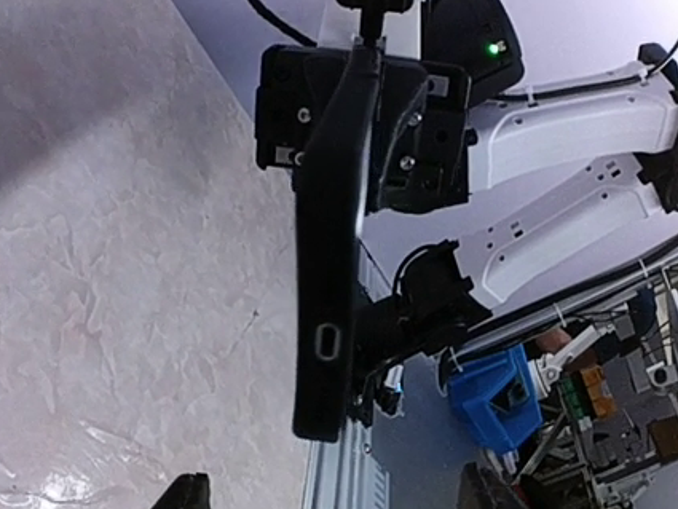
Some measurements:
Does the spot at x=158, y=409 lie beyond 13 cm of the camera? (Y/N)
Y
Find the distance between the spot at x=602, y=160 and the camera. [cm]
I'd say 46.1 cm.
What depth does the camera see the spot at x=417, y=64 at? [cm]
Roughly 25.1 cm from the viewpoint.
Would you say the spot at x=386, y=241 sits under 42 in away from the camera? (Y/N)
Y
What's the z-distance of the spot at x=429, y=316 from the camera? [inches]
About 20.7 in from the camera.
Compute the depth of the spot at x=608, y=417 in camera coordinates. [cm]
Somewhere near 362.6 cm.
